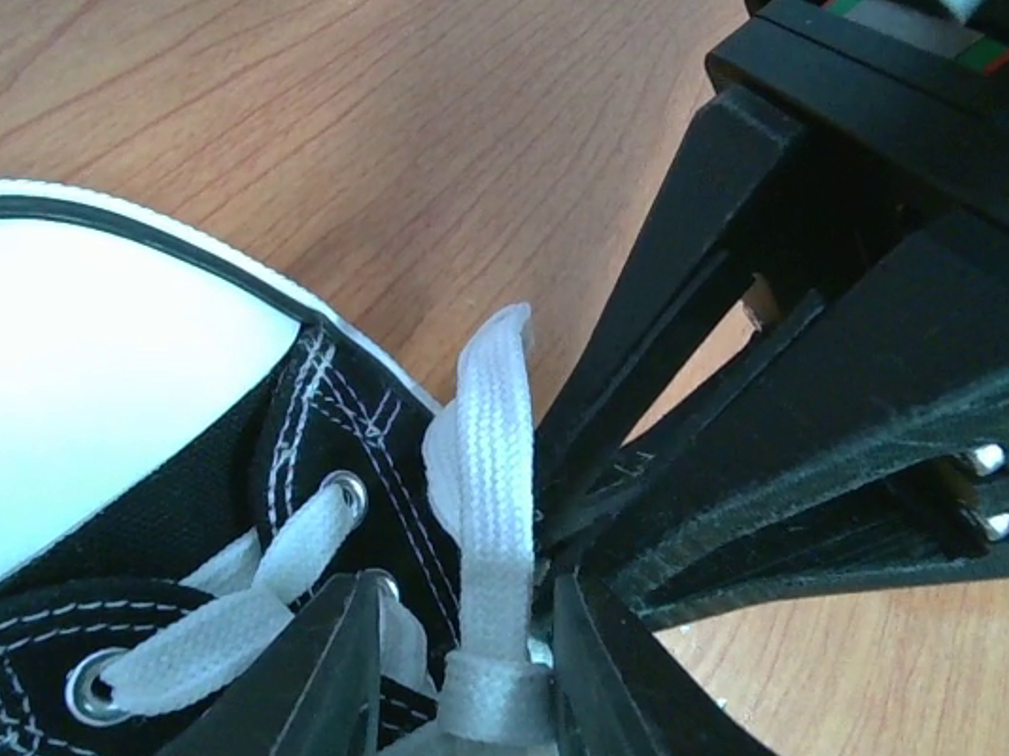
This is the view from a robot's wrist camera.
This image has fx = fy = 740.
Moving the shoe away from the photo's centre by pulling: which side is the puller on, left or right?
Answer: left
To slide the knot away from the shoe, which way do I push it, left or right, from the camera's view?
Answer: right
